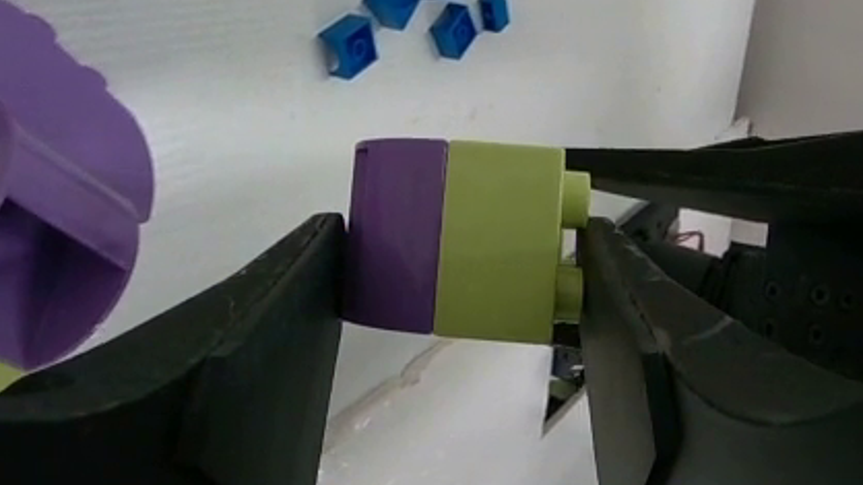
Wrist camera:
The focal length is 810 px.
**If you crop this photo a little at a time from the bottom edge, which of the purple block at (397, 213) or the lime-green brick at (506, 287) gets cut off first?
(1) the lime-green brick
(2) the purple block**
1

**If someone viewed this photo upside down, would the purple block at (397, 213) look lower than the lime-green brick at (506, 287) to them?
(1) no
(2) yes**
2

